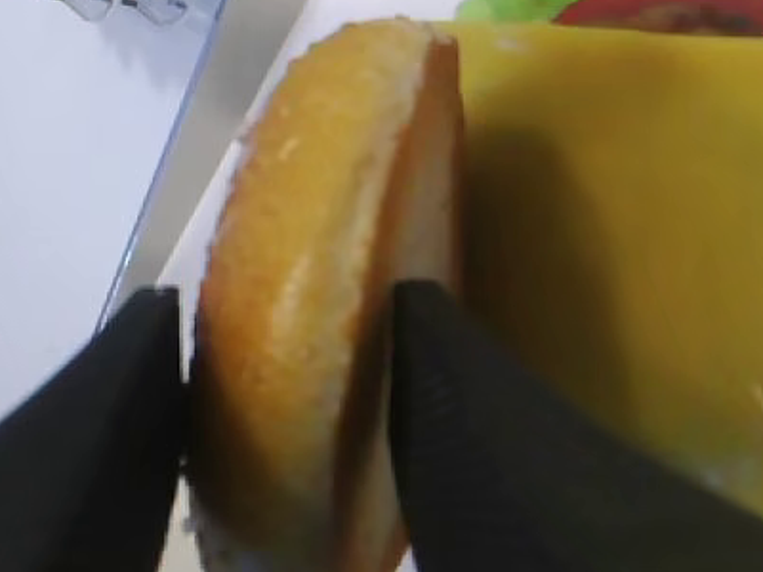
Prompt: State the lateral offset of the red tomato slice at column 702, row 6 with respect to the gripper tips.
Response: right by 72 mm

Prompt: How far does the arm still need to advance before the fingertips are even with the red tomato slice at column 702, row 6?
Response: 56 mm

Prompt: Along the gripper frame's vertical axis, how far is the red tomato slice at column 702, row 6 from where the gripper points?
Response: up by 38 mm

